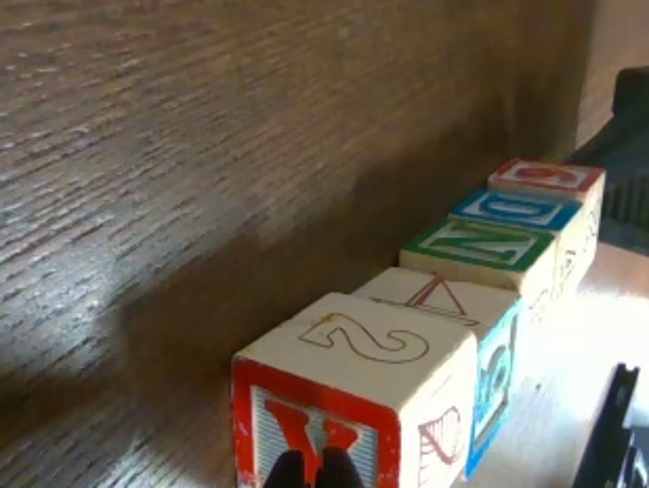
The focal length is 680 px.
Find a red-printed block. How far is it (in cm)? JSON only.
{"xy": [356, 379], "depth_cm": 10.3}
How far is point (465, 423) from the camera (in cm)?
12.1
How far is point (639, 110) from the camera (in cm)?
24.6
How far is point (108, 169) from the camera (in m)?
0.083
